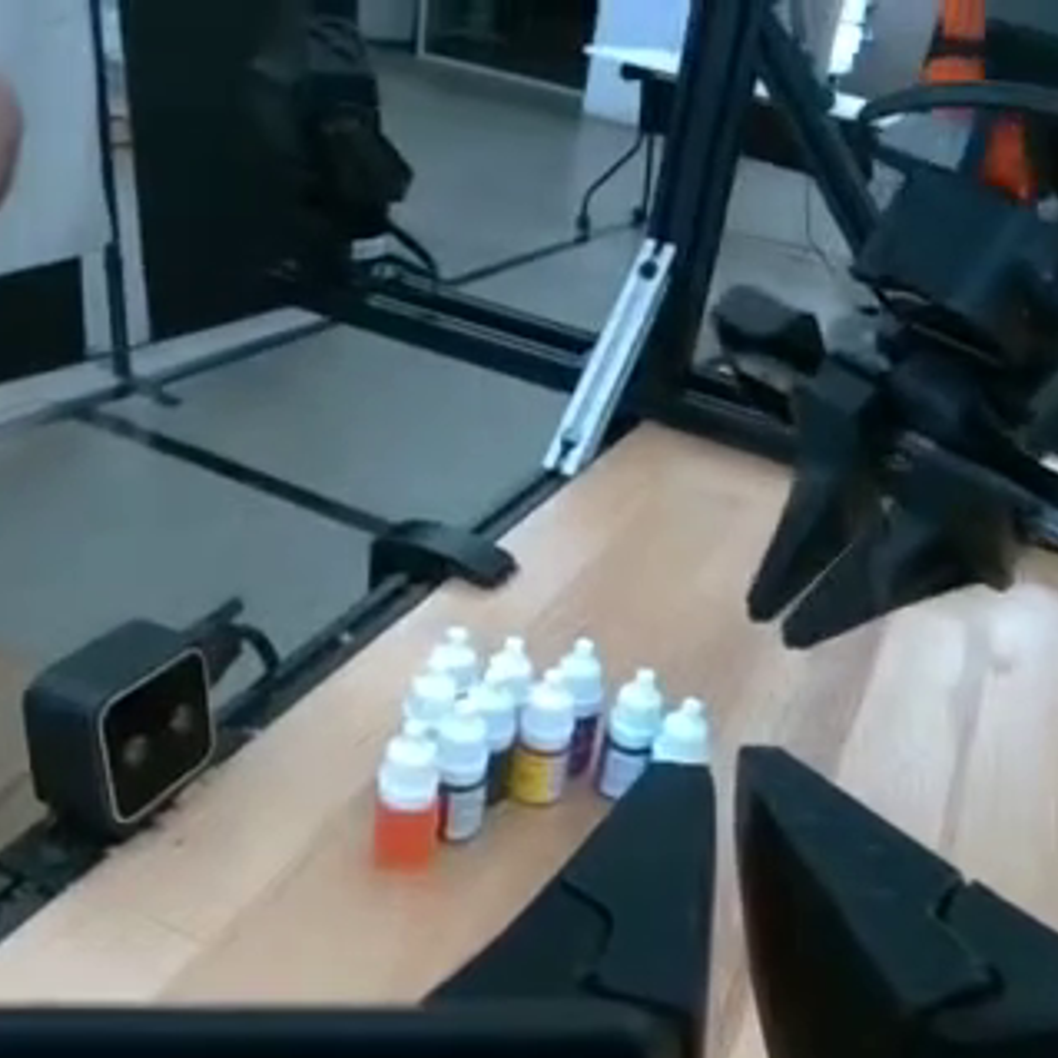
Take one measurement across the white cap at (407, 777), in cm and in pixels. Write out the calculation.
Physical size ~ 2.6 cm
Opposite edges: (407, 721), (407, 810)
Size in pixels = 810 - 721 = 89 px
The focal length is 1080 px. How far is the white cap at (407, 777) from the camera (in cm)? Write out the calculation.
Depth = focal length * physical size / size in pixels = 1080 * 2.6 / 89 = 31.6 cm
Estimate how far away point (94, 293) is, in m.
2.378
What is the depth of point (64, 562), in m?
1.845
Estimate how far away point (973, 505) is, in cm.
31.4
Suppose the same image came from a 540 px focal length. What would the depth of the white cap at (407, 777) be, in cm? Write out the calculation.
Depth = focal length * physical size / size in pixels = 540 * 2.6 / 89 = 15.8 cm
